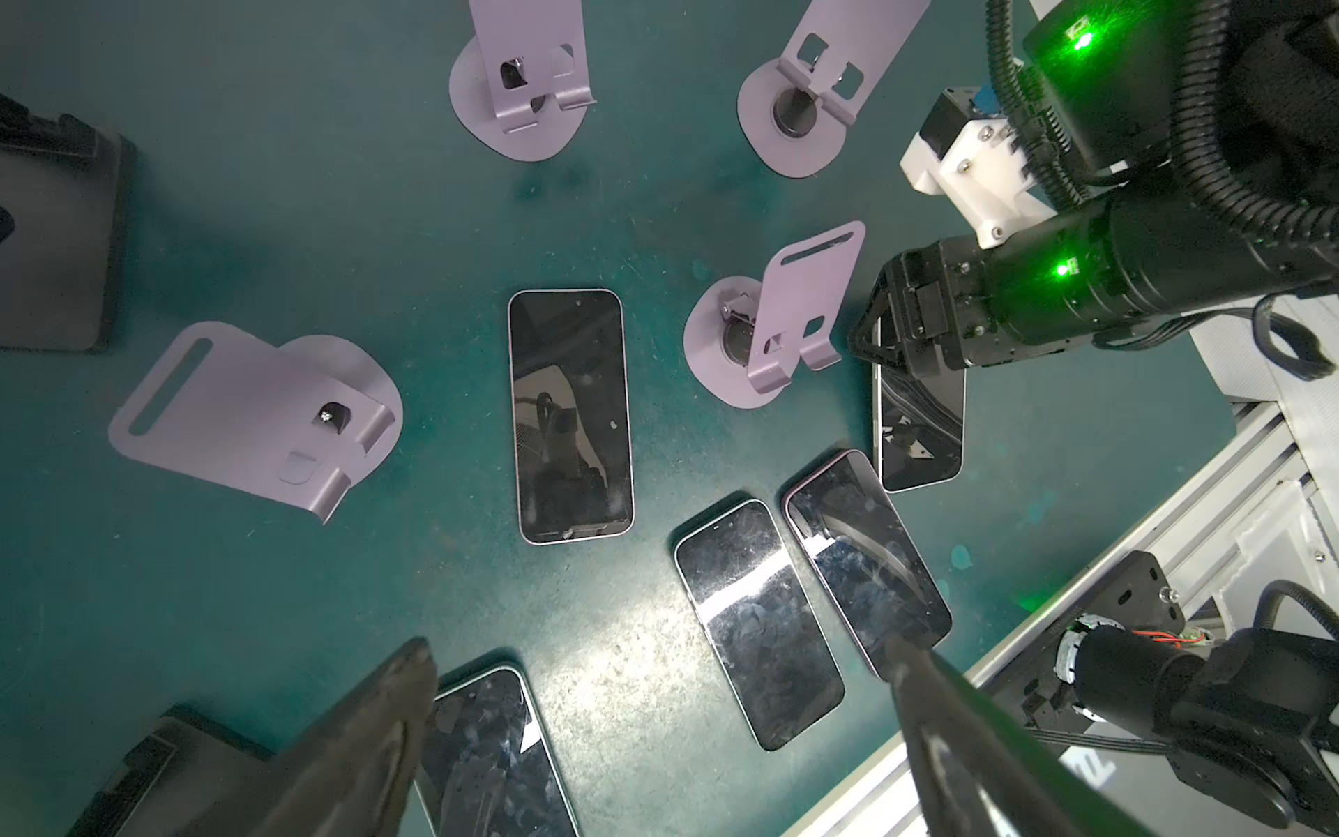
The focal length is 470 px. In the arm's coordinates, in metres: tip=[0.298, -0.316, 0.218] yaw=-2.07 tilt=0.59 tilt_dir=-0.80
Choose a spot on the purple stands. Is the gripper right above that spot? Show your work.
Purple stands: at (786, 310)
Going straight down, the gripper lands at: (590, 523)
Error right in the picture ~ 0.094 m
Error up in the picture ~ 0.110 m
Picture right, in the arm's axes = (cos(yaw), sin(yaw)) = (cos(-2.07), sin(-2.07)) = (-0.479, -0.878)
Picture up, in the arm's axes = (-sin(yaw), cos(yaw)) = (0.878, -0.479)
Move = error right * picture right + error up * picture up = 0.094 * (-0.479, -0.878) + 0.110 * (0.878, -0.479) = (0.052, -0.135) m
New position = tip + move = (0.298, -0.316) + (0.052, -0.135) = (0.350, -0.451) m
Length of the move = sqrt(0.052**2 + (-0.135)**2) = 0.145 m
Lined up (within 0.02 m)? 0.145 >= 0.02, so no
